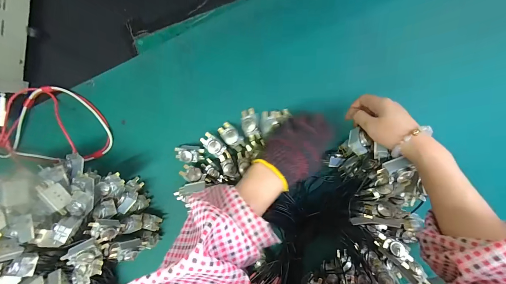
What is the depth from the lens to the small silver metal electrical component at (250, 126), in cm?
43.3
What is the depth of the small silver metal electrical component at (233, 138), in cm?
43.6
